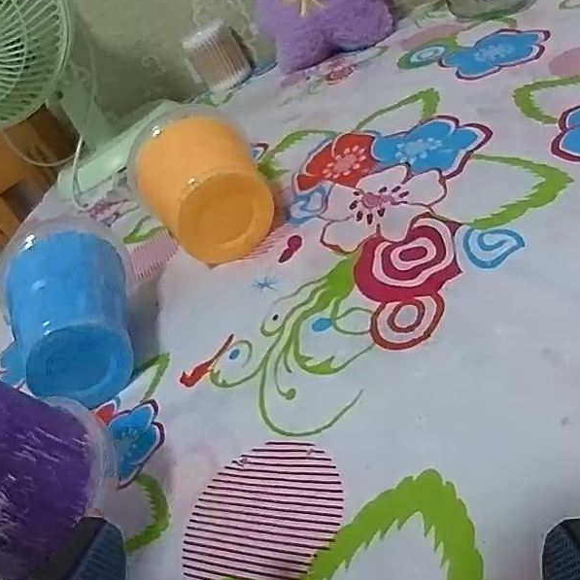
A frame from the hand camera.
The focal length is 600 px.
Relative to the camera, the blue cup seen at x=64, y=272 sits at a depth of 26.3 cm.
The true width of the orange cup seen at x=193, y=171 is 6.0 cm.
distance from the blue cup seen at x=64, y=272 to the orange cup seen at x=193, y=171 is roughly 8.1 cm
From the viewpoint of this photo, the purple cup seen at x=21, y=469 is 16.0 cm away.
